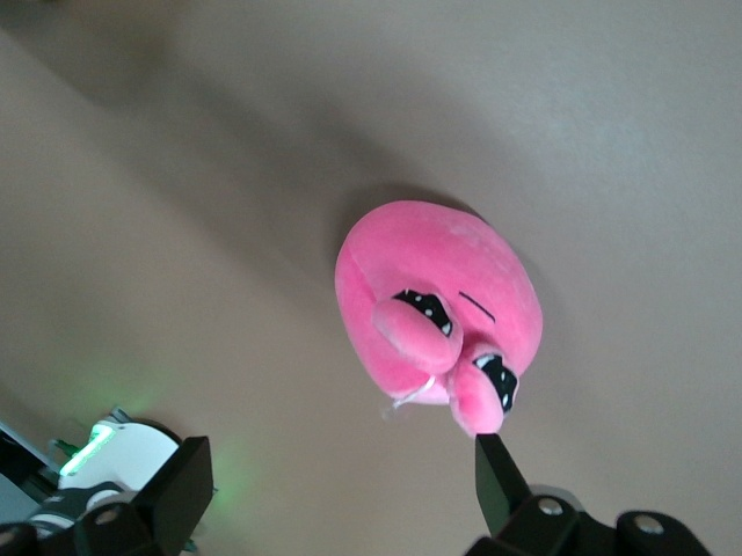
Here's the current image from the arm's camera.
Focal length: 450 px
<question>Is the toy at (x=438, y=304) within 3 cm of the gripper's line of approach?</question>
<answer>No.</answer>
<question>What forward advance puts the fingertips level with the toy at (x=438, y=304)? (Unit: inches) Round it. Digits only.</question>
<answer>5</answer>
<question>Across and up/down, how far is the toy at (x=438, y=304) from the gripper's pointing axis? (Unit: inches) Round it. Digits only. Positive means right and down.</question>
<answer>[2, -1]</answer>
